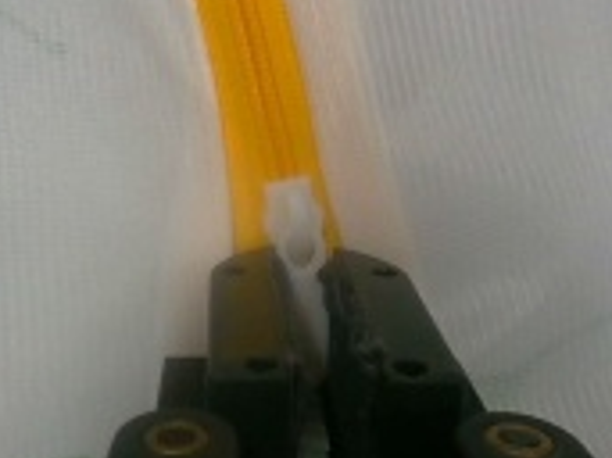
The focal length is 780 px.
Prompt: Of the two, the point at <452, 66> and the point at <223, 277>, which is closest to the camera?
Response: The point at <223, 277>.

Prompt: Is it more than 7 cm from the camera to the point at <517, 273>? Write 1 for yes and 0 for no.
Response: 1

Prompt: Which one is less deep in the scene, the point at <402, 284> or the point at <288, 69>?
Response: The point at <402, 284>.

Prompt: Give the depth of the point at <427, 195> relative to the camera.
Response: 11.7 cm.

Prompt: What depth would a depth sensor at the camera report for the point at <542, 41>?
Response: 12.6 cm.

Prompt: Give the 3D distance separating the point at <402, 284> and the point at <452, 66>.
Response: 4.3 cm.

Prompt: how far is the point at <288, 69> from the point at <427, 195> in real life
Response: 2.7 cm.

